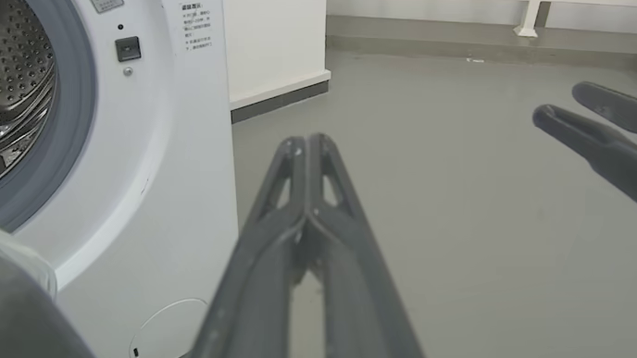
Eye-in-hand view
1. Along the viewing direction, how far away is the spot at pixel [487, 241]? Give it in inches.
Approximately 36.4in.
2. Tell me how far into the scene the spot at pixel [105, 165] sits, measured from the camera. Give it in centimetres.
About 47.0cm.
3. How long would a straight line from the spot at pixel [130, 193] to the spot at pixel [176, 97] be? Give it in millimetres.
~121mm
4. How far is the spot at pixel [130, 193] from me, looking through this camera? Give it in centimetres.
Estimated at 49.9cm.
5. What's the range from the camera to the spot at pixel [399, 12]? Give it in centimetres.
The camera is 194.4cm from the spot at pixel [399, 12].
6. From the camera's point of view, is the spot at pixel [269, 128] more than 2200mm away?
no
